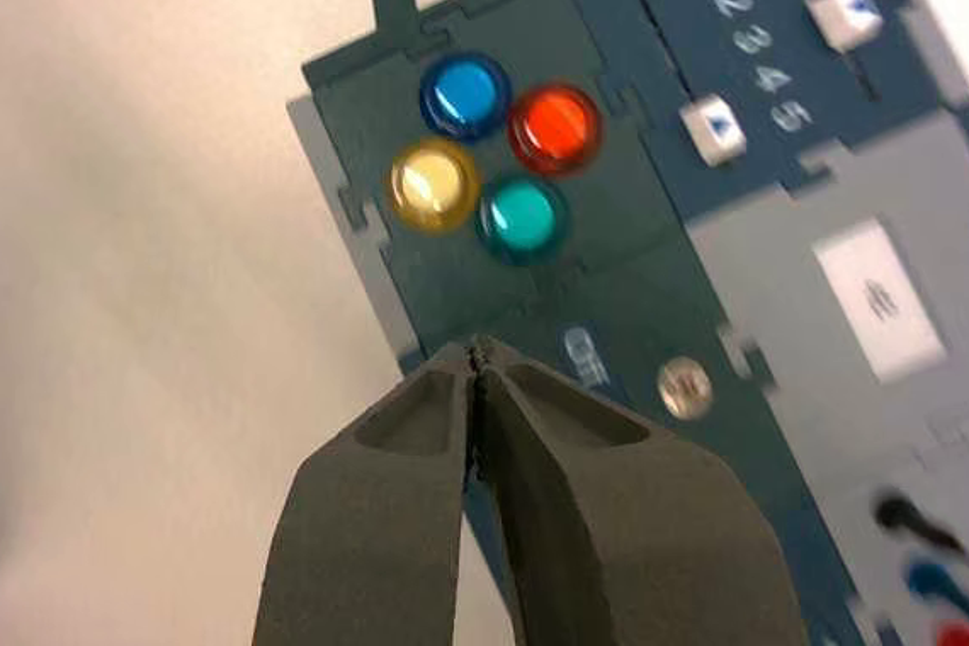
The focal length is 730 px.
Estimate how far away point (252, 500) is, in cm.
33.7
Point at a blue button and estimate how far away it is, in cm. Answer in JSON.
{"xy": [466, 80], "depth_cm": 24.9}
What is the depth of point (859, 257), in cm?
24.5
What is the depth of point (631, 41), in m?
0.254
